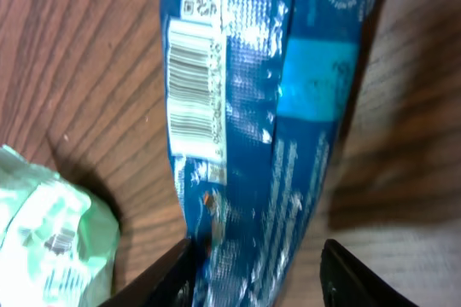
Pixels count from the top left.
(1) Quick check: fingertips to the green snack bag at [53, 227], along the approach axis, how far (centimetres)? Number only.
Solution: 4.0
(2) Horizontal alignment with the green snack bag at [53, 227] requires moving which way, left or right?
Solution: left
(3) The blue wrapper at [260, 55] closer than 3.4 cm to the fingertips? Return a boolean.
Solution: False
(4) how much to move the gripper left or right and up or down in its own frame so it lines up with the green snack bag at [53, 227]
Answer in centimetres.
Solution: left: 10.5; down: 2.3
